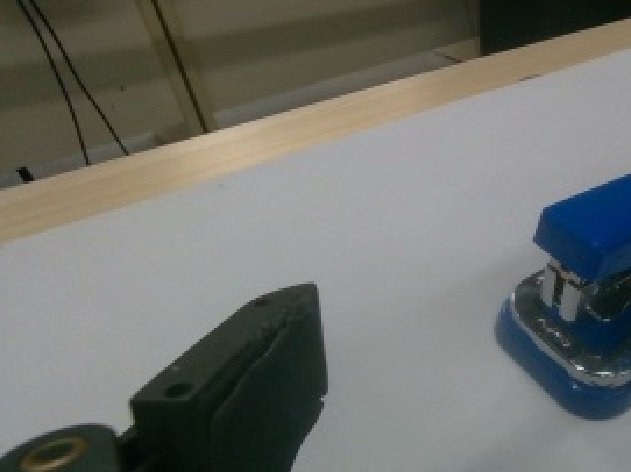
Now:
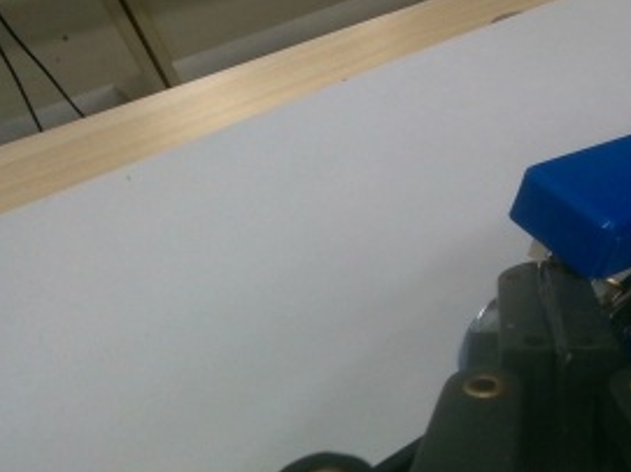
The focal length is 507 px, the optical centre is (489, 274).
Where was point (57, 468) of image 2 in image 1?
hidden
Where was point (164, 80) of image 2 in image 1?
[203, 126]
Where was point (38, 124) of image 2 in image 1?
[87, 160]
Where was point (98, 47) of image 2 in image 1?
[150, 97]
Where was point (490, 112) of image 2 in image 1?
[515, 152]
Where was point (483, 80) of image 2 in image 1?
[510, 126]
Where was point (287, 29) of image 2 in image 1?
[320, 87]
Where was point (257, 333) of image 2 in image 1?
[323, 311]
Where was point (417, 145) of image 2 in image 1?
[455, 175]
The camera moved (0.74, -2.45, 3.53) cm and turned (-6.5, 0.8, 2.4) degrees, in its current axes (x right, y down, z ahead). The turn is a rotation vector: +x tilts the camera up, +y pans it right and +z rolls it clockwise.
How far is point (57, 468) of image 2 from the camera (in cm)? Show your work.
Match in image 1: hidden, so can't triangulate
Depth ≈ 13.6 cm
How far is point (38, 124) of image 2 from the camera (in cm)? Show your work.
Match in image 1: (87, 160)
Lens distortion: small
Without the rotation = (87, 160) rotated by (6.5, -0.8, -2.4) degrees = (57, 114)
Parallax in x = 57 - 38 = 19 px
Pixels from centre = 57 - 489 = -432 px
Depth = (focal length × move right - pixels from centre × move ahead) / parallax = (507 × 0.74 - (-432) × 3.53) / 19 = (375.18 - (-1524.96)) / 19 = 1900.14 / 19 = 100.0 cm
